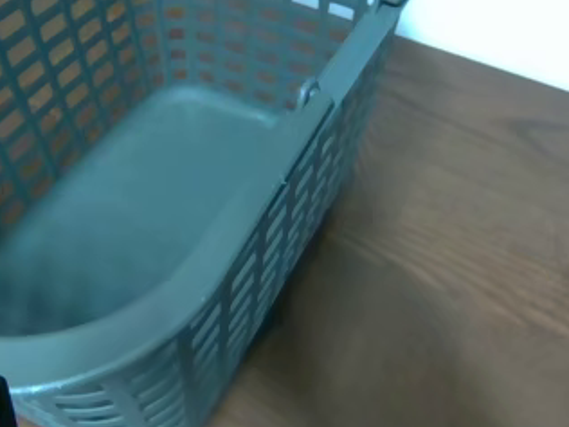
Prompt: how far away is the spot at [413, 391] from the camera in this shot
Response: around 464 millimeters

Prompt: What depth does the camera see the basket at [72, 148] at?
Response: around 560 millimeters

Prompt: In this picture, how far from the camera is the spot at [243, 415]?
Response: around 449 millimeters

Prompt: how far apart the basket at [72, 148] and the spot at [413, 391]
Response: around 378 millimeters

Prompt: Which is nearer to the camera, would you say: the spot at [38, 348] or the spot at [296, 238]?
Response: the spot at [38, 348]

